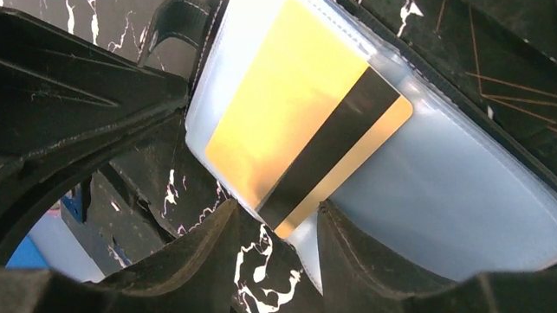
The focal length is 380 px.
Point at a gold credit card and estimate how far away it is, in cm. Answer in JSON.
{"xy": [315, 111], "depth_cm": 13.1}
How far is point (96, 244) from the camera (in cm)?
35.6
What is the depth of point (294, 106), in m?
0.136
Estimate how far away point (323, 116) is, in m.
0.129
